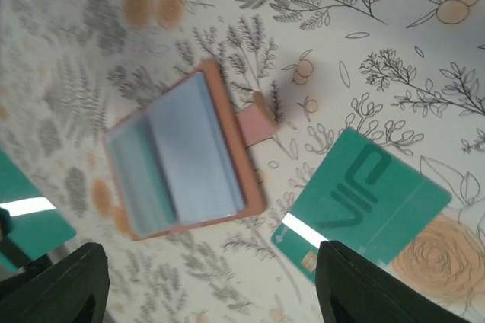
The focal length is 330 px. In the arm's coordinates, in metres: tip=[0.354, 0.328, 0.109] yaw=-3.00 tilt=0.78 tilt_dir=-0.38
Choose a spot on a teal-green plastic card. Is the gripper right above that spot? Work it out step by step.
Teal-green plastic card: pixel (368, 203)
Where the gripper would land: (344, 194)
Error right in the picture ≈ 0.012 m
Error up in the picture ≈ -0.002 m
Picture right, in the arm's axes = (cos(yaw), sin(yaw)) = (cos(-3.00), sin(-3.00)) = (-0.990, -0.141)
Picture up, in the arm's axes = (-sin(yaw), cos(yaw)) = (0.141, -0.990)
Move = error right × picture right + error up × picture up = 0.012 × (-0.990, -0.141) + (-0.002) × (0.141, -0.990) = (-0.012, 0.000) m
New position = tip + move = (0.354, 0.328) + (-0.012, 0.000) = (0.342, 0.328) m
Length of the move = √((-0.012)² + 0.000²) = 0.012 m
Lined up (within 0.02 m)? 0.012 < 0.02, so yes
